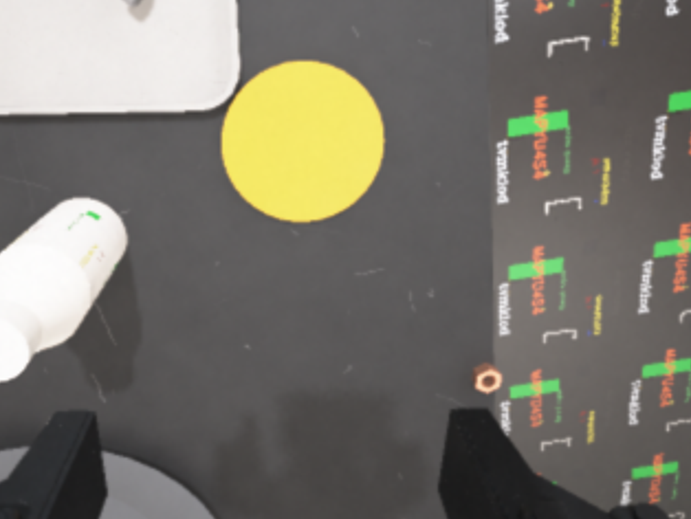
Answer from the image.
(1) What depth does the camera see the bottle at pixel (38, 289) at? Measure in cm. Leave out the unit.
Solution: 20.5
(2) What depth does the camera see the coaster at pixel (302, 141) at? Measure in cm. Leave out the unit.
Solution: 28.4
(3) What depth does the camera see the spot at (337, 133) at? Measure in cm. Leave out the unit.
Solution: 28.6
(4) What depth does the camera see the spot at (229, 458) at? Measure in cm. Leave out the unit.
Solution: 37.9
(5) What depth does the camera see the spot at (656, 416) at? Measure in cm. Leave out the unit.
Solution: 137.3
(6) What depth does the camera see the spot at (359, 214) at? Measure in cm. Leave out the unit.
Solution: 31.4
